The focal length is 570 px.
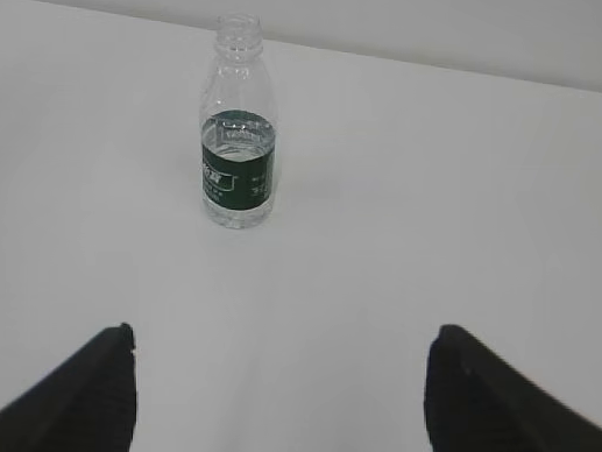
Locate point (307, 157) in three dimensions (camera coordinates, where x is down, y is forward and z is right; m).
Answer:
(-0.065, 0.548, 0.007)

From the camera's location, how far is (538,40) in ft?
2.158

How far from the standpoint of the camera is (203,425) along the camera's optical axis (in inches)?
14.20

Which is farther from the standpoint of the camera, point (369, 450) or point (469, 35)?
point (469, 35)

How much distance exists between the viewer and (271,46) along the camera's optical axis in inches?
26.78

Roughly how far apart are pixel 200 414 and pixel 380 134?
337 millimetres

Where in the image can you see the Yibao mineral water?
(238,125)

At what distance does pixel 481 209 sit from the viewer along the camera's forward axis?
0.519 meters

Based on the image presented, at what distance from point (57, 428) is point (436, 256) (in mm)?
423

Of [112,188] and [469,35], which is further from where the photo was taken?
[469,35]

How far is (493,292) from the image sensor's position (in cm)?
45.6

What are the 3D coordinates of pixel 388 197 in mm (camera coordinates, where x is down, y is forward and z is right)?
(-26, 520, 79)

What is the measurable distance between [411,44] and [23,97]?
436 millimetres

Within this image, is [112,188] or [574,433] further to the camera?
[112,188]

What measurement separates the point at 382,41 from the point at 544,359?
1.407 ft

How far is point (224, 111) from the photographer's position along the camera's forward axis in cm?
40.7

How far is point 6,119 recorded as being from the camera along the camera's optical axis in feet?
1.789

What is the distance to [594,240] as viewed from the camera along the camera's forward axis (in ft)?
1.657
